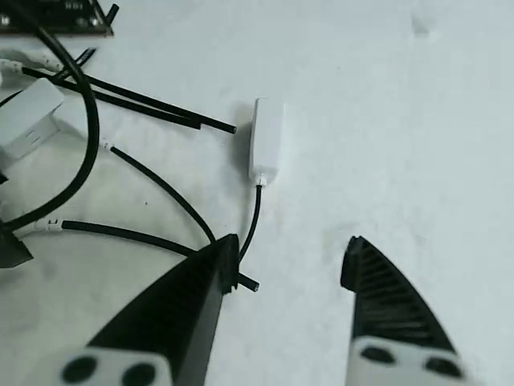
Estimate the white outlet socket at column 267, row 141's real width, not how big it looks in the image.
1.9 cm
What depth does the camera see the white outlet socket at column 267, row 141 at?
22.4 cm
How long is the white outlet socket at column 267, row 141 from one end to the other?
5.6 cm
